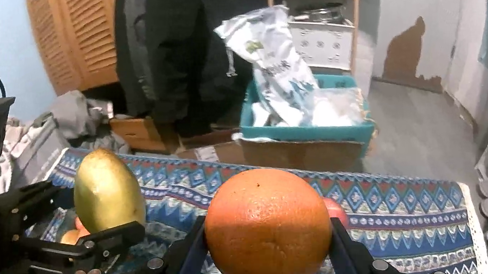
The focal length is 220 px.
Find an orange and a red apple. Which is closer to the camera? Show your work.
Orange: pixel (267, 224), depth ≈ 8.6 cm
Red apple: pixel (335, 211), depth ≈ 28.9 cm
Compare the depths: 8.6 < 28.9
Closer: orange
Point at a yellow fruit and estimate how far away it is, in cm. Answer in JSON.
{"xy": [108, 198], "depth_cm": 12.4}
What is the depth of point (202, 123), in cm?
92.5
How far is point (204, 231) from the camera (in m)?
0.102
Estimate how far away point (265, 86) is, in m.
0.574
